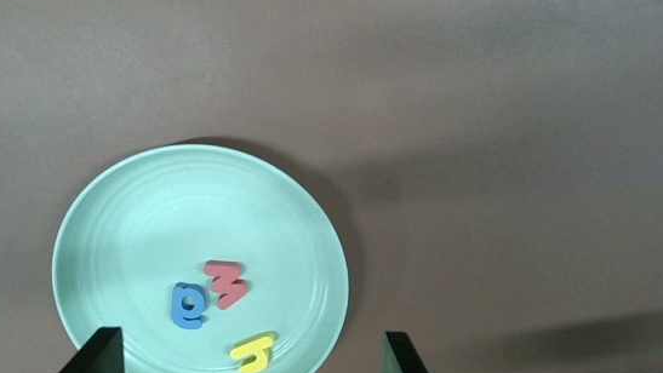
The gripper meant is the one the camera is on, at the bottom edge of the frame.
Sideways and up-down adjustment to point the claw at the green plate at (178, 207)? Measure in cm. No need to be exact.
6 cm to the left and 3 cm up.
Guess how far the green plate is from the lens. Measure in cm. No need to be exact.
Approx. 32 cm.
